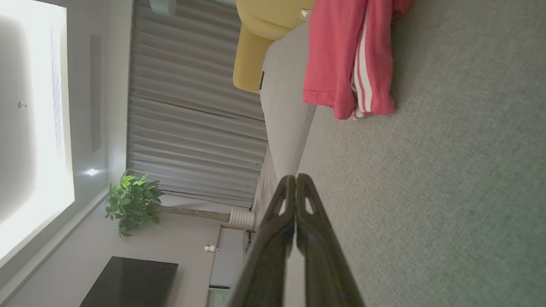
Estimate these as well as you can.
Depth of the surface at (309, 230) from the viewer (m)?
0.07 m
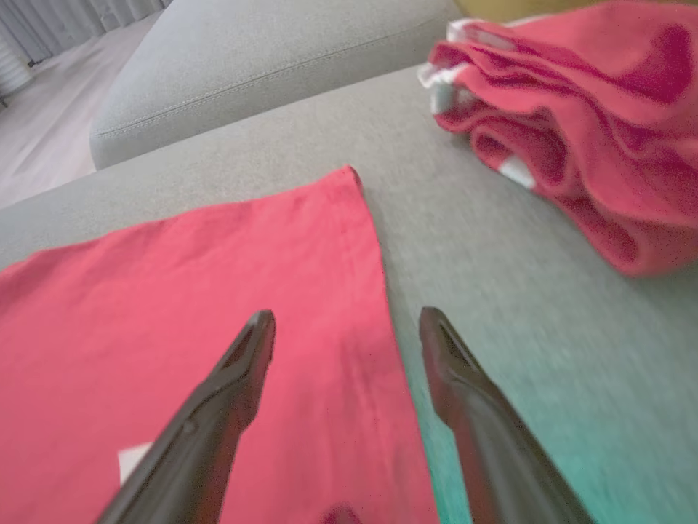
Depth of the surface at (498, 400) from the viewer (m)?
0.07 m
